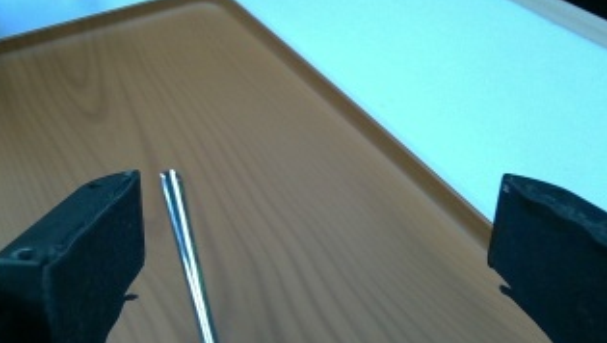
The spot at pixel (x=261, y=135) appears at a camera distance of 26.6 cm.
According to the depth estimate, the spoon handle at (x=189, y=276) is 20.0 cm from the camera.
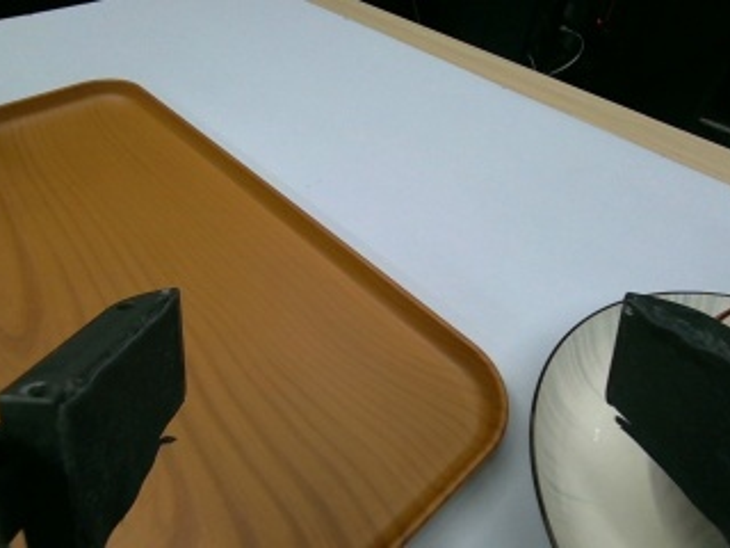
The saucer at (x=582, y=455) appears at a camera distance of 18.1 cm.
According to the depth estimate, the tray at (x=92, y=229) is 26.9 cm from the camera.
